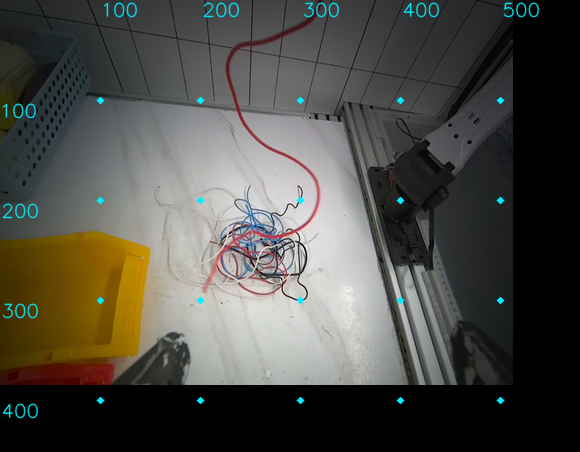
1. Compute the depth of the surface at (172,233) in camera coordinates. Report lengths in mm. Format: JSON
{"value_mm": 416}
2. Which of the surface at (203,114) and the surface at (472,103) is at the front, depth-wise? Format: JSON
{"value": "surface at (472,103)"}
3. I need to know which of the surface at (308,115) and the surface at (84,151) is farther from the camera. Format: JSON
{"value": "surface at (308,115)"}
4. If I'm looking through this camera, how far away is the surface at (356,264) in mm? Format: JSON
{"value_mm": 404}
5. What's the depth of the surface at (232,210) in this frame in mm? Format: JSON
{"value_mm": 443}
